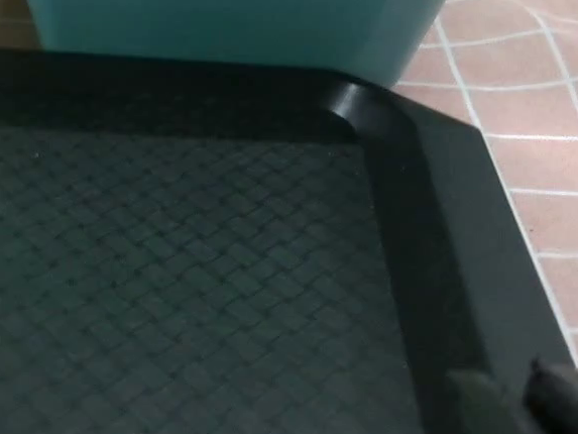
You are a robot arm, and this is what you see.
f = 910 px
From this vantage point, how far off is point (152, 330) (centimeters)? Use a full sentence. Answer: Point (152, 330) sits 30.2 cm from the camera.
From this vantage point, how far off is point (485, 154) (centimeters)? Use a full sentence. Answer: Point (485, 154) sits 35.2 cm from the camera.
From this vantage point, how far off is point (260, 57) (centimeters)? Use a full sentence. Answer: Point (260, 57) sits 42.2 cm from the camera.
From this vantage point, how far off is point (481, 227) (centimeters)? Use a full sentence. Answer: Point (481, 227) sits 31.8 cm from the camera.
